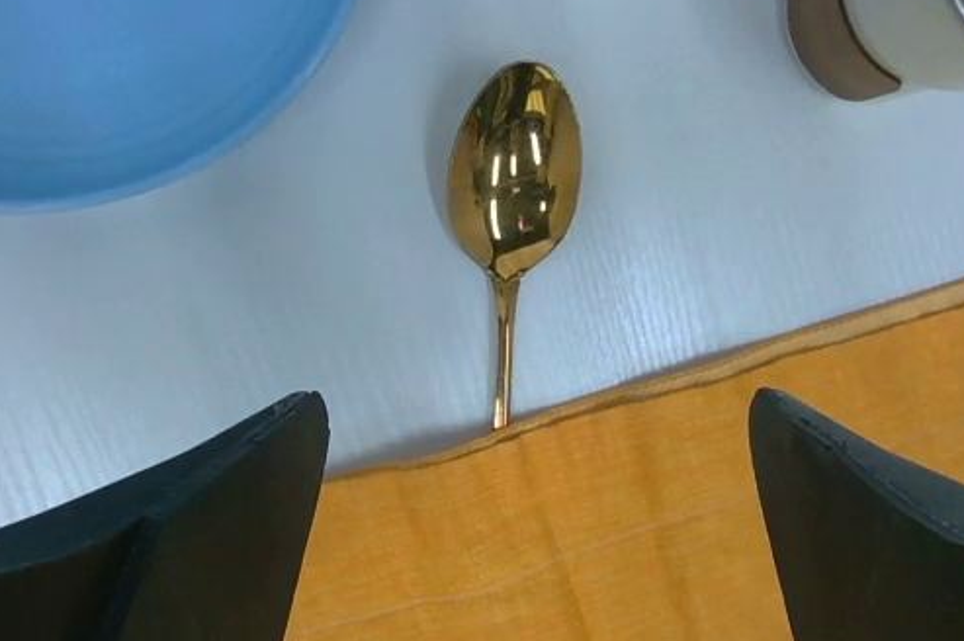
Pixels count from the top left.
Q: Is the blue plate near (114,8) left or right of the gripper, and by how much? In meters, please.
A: Left 0.124 m
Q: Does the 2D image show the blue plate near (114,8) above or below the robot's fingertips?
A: Above
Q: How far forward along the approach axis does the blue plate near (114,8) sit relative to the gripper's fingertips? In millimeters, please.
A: 128 mm
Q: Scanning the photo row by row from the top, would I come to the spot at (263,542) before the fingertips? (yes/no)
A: No
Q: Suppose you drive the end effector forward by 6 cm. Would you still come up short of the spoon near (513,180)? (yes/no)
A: Yes
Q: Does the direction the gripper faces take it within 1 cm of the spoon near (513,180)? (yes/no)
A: No
